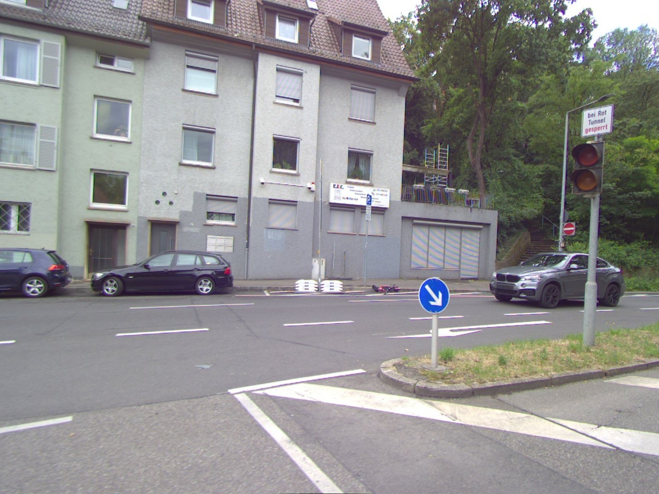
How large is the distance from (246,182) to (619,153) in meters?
22.3

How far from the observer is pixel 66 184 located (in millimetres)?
15716

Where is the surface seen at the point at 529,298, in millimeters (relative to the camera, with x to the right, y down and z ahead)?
(6734, 1677, 13720)

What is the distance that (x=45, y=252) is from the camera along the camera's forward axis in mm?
12590

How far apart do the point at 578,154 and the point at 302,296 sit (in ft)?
27.2

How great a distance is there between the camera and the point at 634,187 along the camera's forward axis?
2644cm

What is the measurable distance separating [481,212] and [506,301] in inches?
429

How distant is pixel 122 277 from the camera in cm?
1265

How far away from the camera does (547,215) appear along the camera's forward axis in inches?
1189

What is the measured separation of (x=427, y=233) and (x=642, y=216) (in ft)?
50.8

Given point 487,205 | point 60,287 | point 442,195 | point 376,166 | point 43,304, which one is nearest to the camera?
point 43,304

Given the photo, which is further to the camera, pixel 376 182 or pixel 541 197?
pixel 541 197

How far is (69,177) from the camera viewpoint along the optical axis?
1577cm

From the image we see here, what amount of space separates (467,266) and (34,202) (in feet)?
66.5

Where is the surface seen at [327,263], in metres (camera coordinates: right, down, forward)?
(-0.12, 0.75, 19.47)

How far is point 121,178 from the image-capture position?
59.8ft

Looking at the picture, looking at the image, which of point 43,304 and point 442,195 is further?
point 442,195

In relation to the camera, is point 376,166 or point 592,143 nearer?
point 592,143

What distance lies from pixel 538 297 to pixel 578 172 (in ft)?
30.9

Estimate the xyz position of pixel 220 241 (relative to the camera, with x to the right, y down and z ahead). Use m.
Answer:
(-4.79, -0.21, 17.78)

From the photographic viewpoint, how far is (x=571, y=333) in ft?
23.1

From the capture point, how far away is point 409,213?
21.0m

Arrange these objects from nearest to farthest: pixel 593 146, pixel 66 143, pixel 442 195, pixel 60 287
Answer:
pixel 593 146, pixel 60 287, pixel 66 143, pixel 442 195
